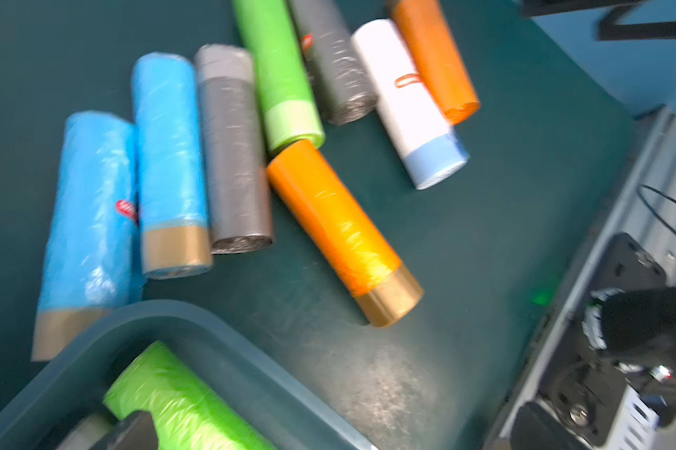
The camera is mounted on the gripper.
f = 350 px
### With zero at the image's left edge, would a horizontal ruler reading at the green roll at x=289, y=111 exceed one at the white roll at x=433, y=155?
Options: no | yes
no

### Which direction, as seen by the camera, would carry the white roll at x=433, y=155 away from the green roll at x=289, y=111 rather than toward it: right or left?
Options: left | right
right

